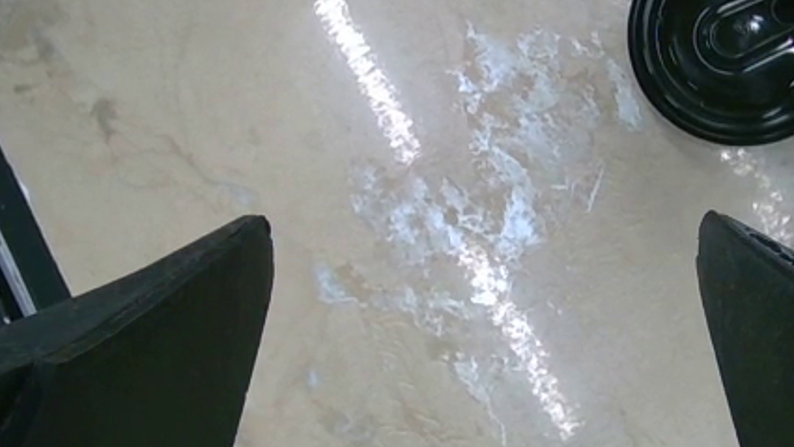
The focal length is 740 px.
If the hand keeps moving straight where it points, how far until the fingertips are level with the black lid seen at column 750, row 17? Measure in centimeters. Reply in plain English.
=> The gripper's remaining advance to be level with the black lid seen at column 750, row 17 is 15 cm.
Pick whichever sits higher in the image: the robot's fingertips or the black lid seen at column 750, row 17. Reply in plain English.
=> The black lid seen at column 750, row 17 is higher in the image.
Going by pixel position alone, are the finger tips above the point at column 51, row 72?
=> No.
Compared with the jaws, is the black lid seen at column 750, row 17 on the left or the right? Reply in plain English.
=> Aligning the TCP with the black lid seen at column 750, row 17 requires a shift to the right.
